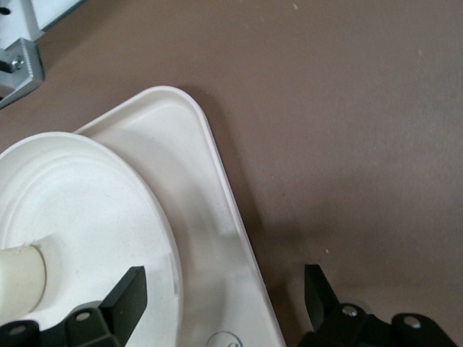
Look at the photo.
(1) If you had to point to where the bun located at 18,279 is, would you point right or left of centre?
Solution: Left.
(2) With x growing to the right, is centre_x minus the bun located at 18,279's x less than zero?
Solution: No.
